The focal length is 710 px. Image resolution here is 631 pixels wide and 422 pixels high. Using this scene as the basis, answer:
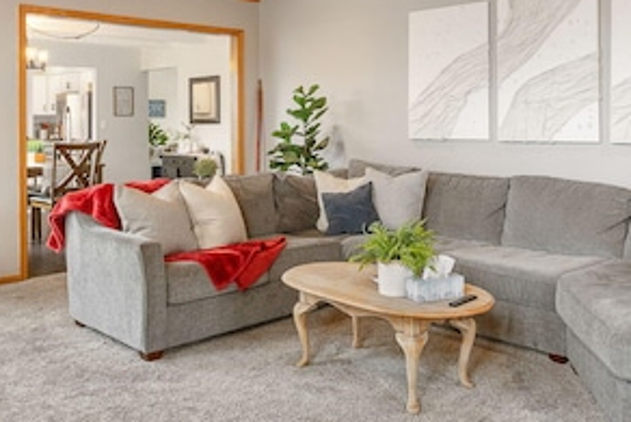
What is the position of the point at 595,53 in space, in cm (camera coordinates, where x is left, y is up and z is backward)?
(-179, 100, -429)

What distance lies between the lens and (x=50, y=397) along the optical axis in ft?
11.4

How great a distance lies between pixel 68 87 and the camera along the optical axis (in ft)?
34.8

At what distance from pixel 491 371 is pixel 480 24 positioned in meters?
2.55

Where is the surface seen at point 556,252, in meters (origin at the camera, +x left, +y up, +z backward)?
(-1.45, -0.24, -4.20)

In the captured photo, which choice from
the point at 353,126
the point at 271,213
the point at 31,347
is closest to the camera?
the point at 31,347

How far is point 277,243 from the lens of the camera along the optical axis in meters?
4.48

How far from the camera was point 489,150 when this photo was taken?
5030 mm

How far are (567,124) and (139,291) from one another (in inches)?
110

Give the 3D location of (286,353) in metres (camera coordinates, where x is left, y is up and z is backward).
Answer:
(0.14, -0.73, -3.91)

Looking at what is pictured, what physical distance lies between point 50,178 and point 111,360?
4.84 metres

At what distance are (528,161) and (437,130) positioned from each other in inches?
31.5

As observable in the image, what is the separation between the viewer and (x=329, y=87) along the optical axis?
6239 millimetres

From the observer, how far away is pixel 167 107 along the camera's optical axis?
35.7ft

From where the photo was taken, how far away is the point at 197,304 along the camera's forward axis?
4.07 m

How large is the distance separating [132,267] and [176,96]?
7131mm

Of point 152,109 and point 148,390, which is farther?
point 152,109

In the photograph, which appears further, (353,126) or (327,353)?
(353,126)

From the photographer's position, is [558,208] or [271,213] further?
[271,213]

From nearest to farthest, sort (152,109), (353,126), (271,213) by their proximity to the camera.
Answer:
1. (271,213)
2. (353,126)
3. (152,109)

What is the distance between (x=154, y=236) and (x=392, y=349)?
1452 mm

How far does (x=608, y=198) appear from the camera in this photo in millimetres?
4073

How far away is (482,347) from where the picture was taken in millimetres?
3939
